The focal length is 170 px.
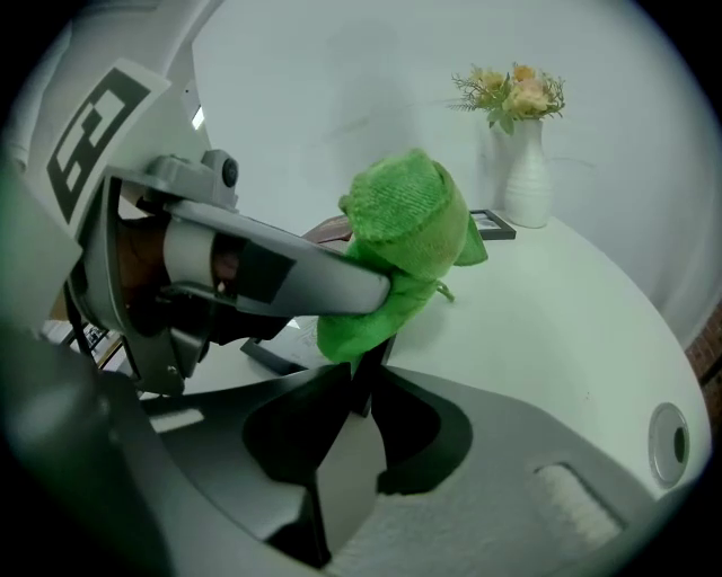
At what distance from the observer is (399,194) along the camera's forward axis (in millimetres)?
66

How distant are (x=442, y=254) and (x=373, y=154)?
46.2 centimetres

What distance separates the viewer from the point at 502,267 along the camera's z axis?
0.592 ft

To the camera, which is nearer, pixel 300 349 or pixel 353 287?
pixel 353 287

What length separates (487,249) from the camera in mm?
221

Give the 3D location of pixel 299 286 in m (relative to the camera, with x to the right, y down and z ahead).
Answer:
(-0.029, 0.001, 0.077)

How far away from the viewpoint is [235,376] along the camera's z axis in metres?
0.142

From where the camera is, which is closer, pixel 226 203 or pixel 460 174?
pixel 226 203

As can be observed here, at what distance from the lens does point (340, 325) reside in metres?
0.111

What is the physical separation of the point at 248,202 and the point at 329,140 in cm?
49.1

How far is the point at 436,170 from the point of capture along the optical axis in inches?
2.57

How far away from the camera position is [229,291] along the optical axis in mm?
67

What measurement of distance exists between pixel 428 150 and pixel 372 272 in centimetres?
44.2

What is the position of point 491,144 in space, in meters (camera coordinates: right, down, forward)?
(0.309, -0.331, 0.278)

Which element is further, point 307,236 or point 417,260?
point 307,236

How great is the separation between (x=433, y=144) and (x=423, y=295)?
435 millimetres

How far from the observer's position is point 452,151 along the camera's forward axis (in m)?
0.326
